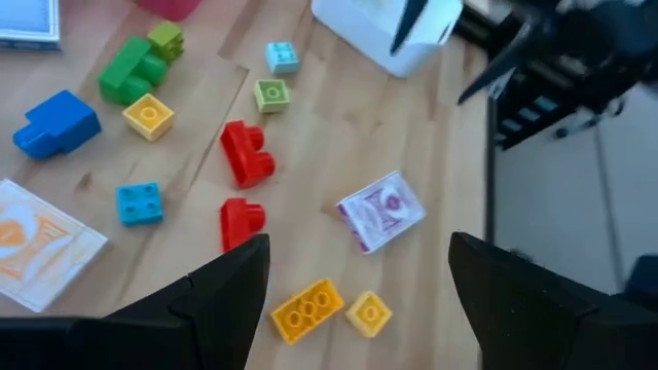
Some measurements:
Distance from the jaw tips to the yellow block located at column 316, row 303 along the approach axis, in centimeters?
16 centimeters.
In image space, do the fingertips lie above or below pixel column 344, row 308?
Above.
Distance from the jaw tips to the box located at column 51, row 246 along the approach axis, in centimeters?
13 centimeters.
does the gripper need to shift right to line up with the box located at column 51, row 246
No.
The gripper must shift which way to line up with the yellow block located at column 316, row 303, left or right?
Left.
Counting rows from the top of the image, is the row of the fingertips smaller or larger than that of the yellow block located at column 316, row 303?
Smaller.
